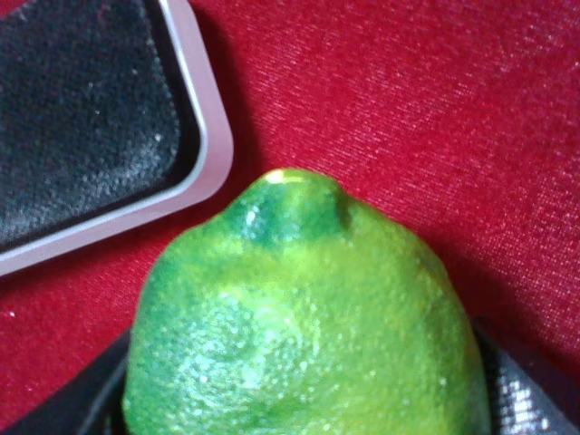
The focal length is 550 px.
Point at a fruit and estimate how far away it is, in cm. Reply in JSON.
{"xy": [299, 325], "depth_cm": 7.7}
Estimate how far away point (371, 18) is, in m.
0.137
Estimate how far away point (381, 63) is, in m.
0.137
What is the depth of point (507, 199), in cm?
13.0
